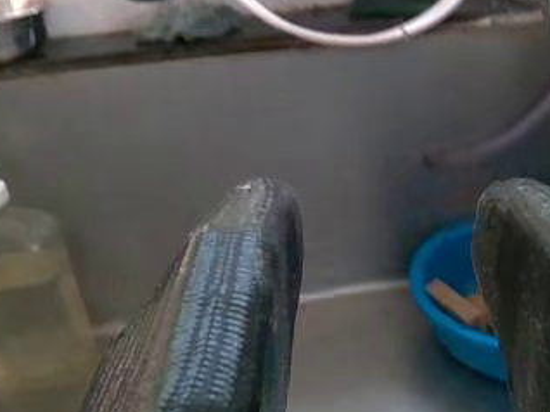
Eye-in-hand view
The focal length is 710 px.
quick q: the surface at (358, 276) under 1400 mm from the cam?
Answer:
Yes.
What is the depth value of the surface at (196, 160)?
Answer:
518 mm.
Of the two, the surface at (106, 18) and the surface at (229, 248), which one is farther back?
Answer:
The surface at (106, 18).
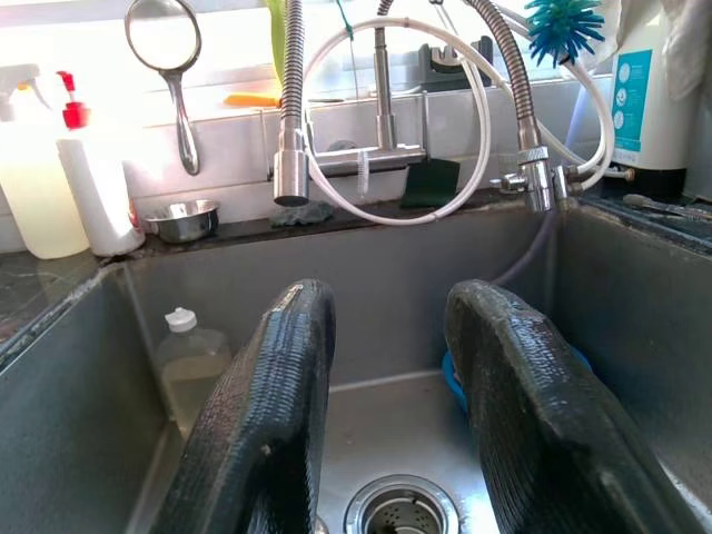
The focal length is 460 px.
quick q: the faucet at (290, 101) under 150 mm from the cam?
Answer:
No.
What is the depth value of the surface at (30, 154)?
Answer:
458 mm.
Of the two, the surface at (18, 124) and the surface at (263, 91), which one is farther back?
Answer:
The surface at (263, 91).
